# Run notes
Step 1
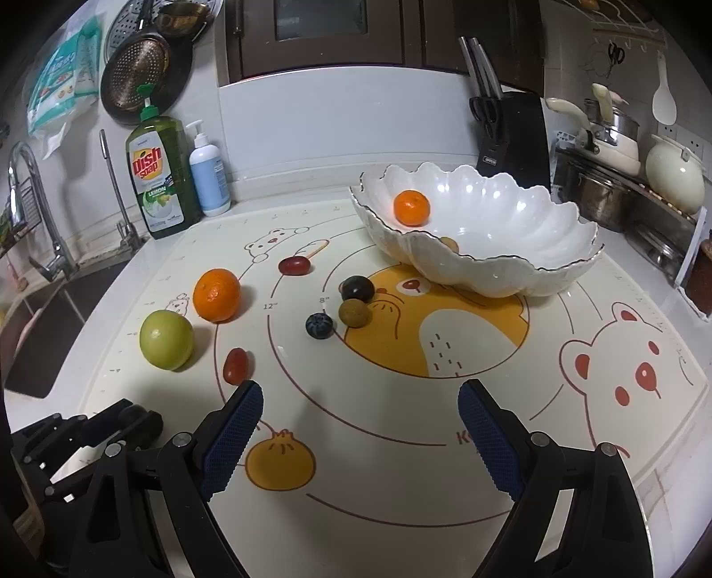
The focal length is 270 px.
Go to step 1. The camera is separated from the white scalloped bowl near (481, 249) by 29.3 centimeters.
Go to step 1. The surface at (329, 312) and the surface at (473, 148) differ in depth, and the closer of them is the surface at (329, 312).
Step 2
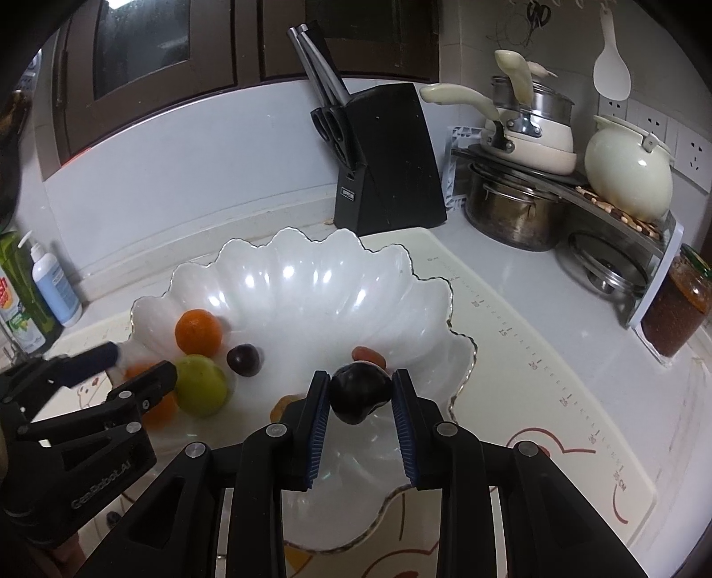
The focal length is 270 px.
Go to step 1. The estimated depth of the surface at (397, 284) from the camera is 26.0 centimeters.
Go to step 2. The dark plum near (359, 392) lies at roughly 11.0 centimeters from the camera.
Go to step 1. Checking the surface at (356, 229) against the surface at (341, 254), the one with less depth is the surface at (341, 254).
